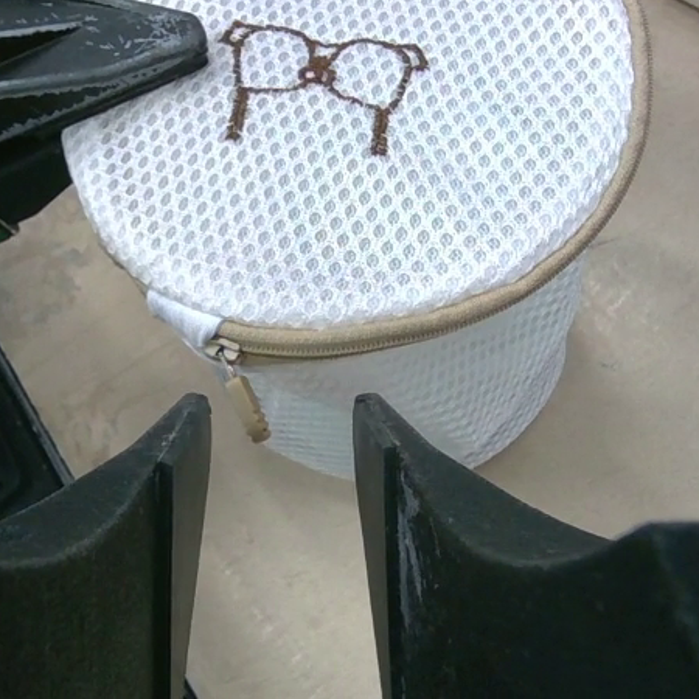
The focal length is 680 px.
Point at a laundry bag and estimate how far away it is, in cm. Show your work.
Location: (350, 194)
Endpoints: (87, 215), (611, 215)
Size in the image = 611 - 87 = 524 px
True size ≈ 12.9 cm
Distance from the camera = focal length × true size / size in the image = 680 × 12.9 / 524 = 16.7 cm
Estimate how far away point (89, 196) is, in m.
0.178
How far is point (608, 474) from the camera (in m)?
0.276
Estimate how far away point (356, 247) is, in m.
0.162
